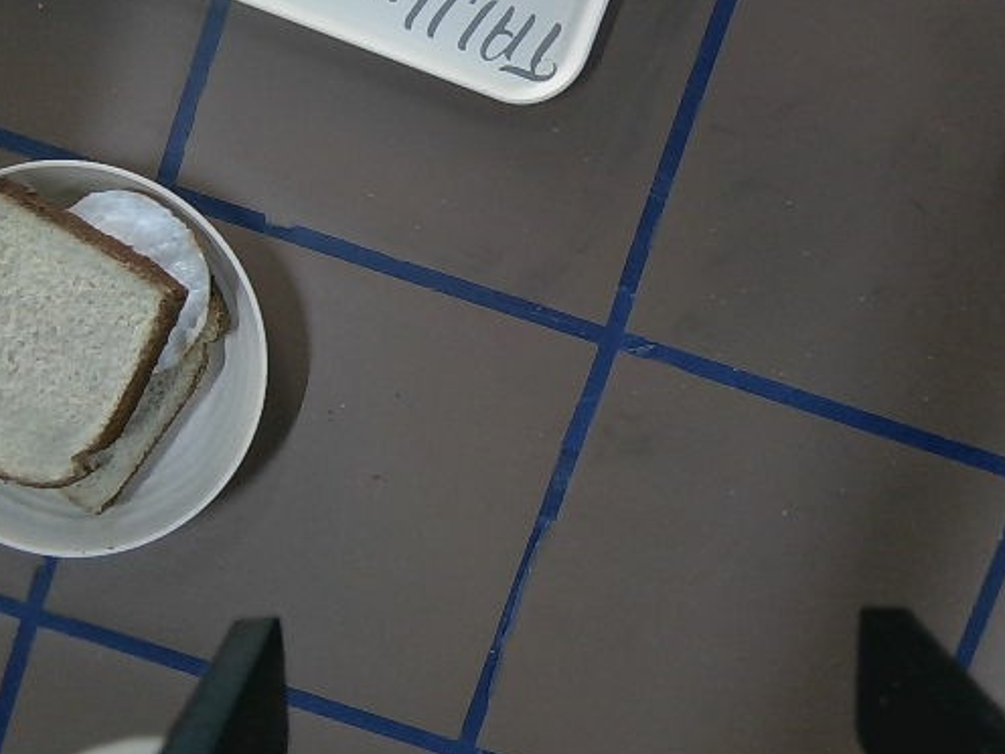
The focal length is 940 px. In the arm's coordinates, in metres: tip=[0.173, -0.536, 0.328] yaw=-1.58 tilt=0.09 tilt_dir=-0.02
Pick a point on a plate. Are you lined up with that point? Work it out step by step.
Plate: at (199, 455)
Spot straight below the gripper: (520, 388)
Gap right in the picture ≈ -0.166 m
Gap up in the picture ≈ -0.030 m
Picture right, in the arm's axes = (cos(yaw), sin(yaw)) = (cos(-1.58), sin(-1.58)) = (-0.009, -1.000)
Picture up, in the arm's axes = (-sin(yaw), cos(yaw)) = (1.000, -0.009)
Move = gap right × picture right + gap up × picture up = -0.166 × (-0.009, -1.000) + (-0.030) × (1.000, -0.009) = (-0.029, 0.166) m
Target = tip + move = (0.173, -0.536) + (-0.029, 0.166) = (0.144, -0.370) m
Distance to move = √((-0.029)² + 0.166²) = 0.169 m
Lined up (within 0.02 m)? 0.169 ≥ 0.02, so no
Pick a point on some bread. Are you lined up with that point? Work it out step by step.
Bread: at (55, 319)
Spot straight below the gripper: (520, 388)
Gap right in the picture ≈ -0.221 m
Gap up in the picture ≈ 0.044 m
Picture right, in the arm's axes = (cos(yaw), sin(yaw)) = (cos(-1.58), sin(-1.58)) = (-0.009, -1.000)
Picture up, in the arm's axes = (-sin(yaw), cos(yaw)) = (1.000, -0.009)
Move = gap right × picture right + gap up × picture up = -0.221 × (-0.009, -1.000) + 0.044 × (1.000, -0.009) = (0.046, 0.221) m
Target = tip + move = (0.173, -0.536) + (0.046, 0.221) = (0.219, -0.315) m
Distance to move = √(0.046² + 0.221²) = 0.226 m
Lined up (within 0.02 m)? 0.226 ≥ 0.02, so no
